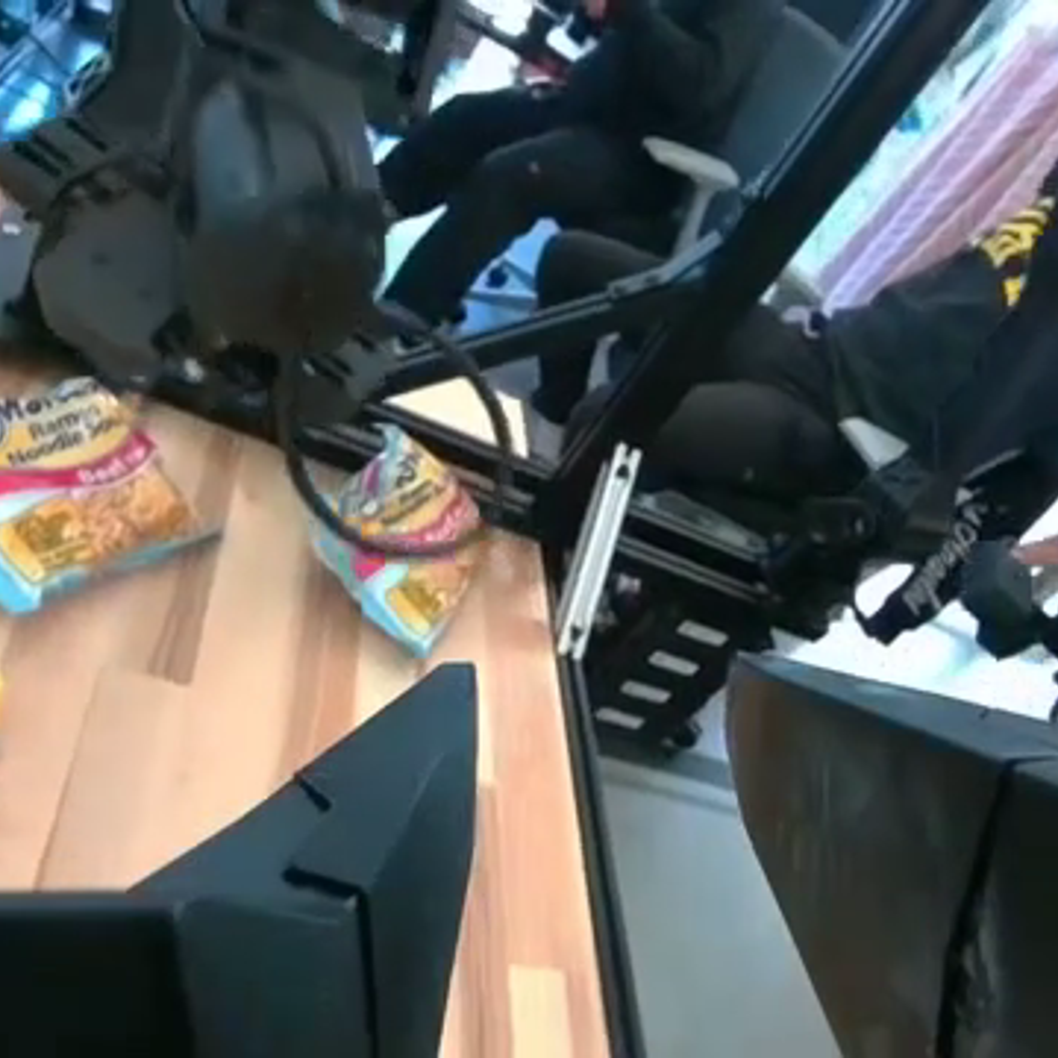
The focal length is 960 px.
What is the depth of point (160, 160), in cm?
35.7
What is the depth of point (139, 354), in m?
0.355
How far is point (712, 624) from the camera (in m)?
0.822
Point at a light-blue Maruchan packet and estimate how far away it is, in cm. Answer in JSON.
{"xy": [48, 498], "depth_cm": 46.6}
